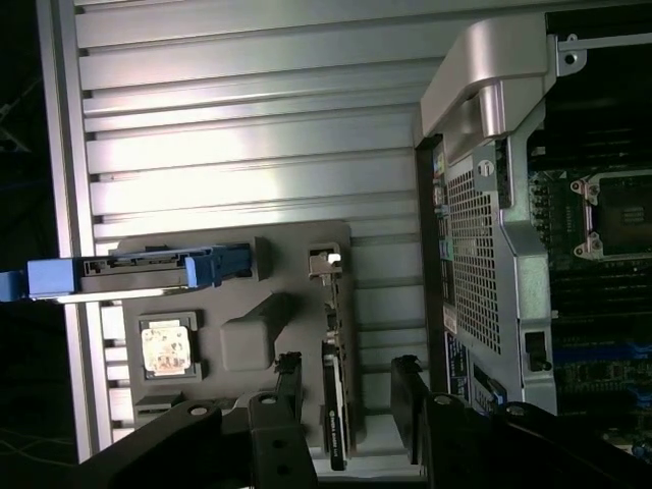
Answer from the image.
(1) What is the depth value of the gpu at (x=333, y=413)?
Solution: The depth of the gpu at (x=333, y=413) is 0.295 meters.
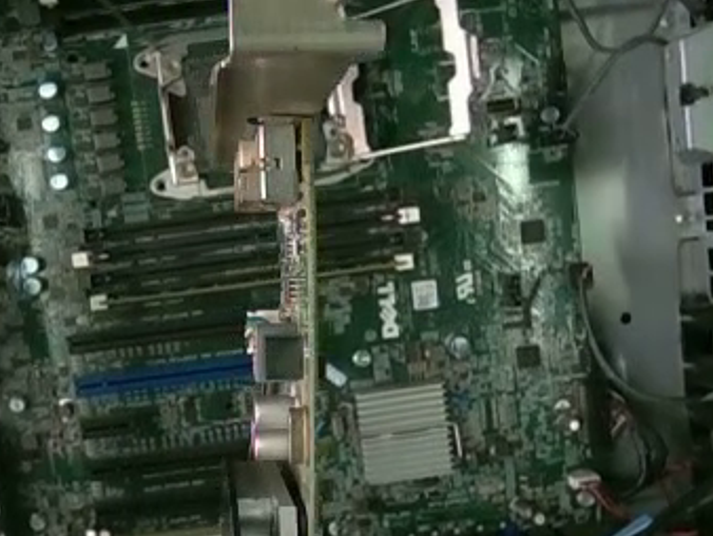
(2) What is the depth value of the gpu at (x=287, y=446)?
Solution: The depth of the gpu at (x=287, y=446) is 0.155 meters.
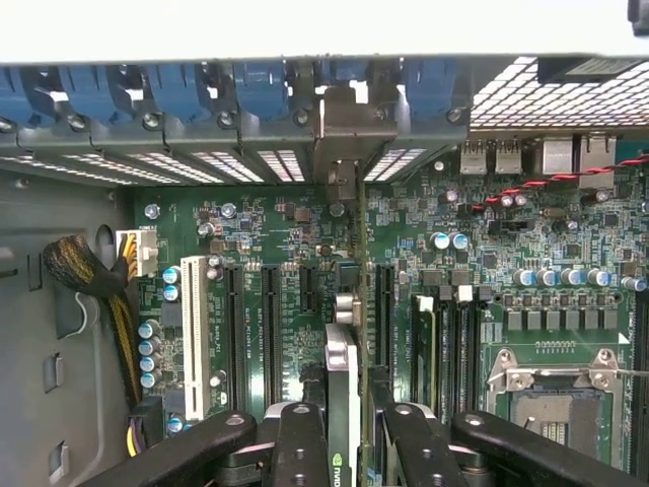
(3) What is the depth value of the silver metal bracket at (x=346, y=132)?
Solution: The depth of the silver metal bracket at (x=346, y=132) is 0.106 meters.
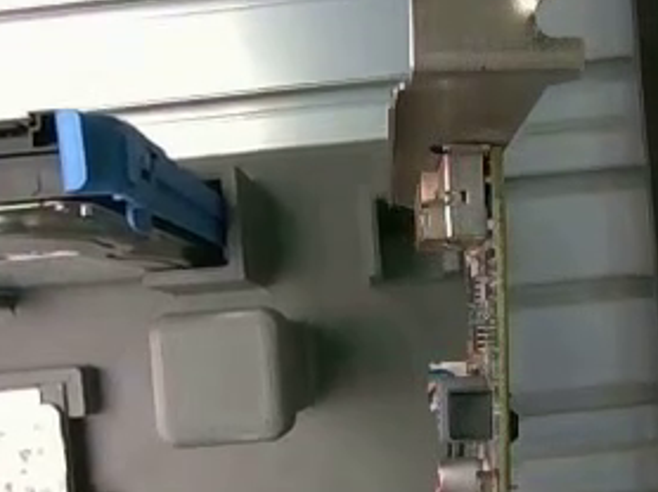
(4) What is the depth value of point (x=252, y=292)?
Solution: The depth of point (x=252, y=292) is 0.346 meters.
